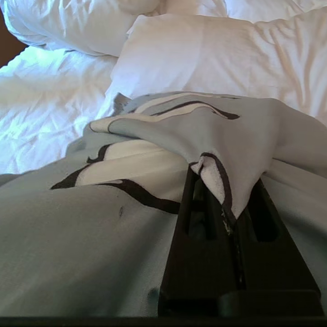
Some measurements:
Q1. which is deeper the spot at (182, 77) or the spot at (74, 66)
A: the spot at (74, 66)
B: the spot at (182, 77)
A1. A: the spot at (74, 66)

Q2. Kindly provide the distance between the spot at (313, 83) and the spot at (233, 33).
A: 0.167 meters
B: 0.332 meters
C: 0.236 meters
D: 0.466 meters
A2. C: 0.236 meters

Q3. the camera and the spot at (276, 37) more than 0.5 meters apart?
A: Yes
B: No
A3. A: Yes

Q4. I want to know how far the spot at (171, 55) is from the camera.
A: 1.097 meters
B: 0.722 meters
A4. B: 0.722 meters

Q5. please estimate depth for the spot at (313, 83)
A: 0.634 meters
B: 1.147 meters
C: 2.076 meters
A5. A: 0.634 meters

